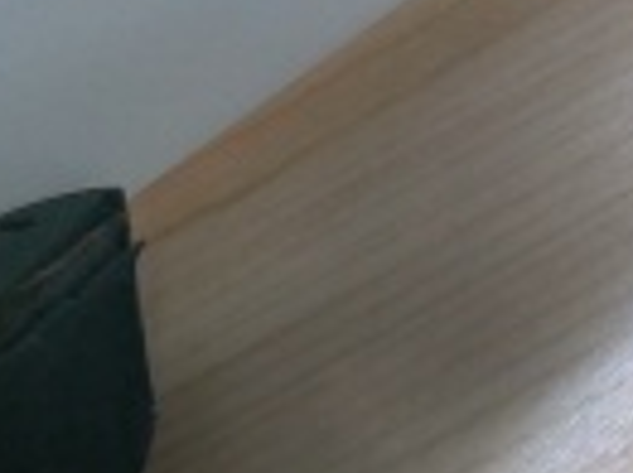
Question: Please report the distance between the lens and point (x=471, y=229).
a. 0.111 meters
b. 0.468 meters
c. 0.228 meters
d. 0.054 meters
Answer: a.

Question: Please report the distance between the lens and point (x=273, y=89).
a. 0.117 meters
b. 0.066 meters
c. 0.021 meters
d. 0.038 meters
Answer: a.

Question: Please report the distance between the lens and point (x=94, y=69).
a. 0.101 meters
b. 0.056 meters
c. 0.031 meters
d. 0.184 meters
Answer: a.

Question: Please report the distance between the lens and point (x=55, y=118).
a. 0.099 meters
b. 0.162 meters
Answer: a.

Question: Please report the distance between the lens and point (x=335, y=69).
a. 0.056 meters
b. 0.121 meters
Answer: b.

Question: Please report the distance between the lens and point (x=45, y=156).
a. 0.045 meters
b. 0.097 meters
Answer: b.

